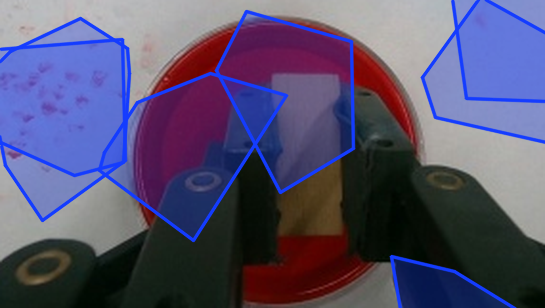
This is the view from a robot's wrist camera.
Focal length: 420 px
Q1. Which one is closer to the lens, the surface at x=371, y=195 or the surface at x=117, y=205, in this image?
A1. the surface at x=371, y=195

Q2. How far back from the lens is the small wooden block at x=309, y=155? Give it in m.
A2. 0.100 m

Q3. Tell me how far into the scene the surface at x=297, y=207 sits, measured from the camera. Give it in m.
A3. 0.100 m

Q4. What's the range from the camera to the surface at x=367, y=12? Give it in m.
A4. 0.130 m

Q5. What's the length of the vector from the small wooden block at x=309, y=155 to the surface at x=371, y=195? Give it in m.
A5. 0.022 m

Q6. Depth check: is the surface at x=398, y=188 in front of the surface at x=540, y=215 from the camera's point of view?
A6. yes

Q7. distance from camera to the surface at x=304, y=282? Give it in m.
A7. 0.108 m

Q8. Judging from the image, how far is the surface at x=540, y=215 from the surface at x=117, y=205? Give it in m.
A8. 0.127 m

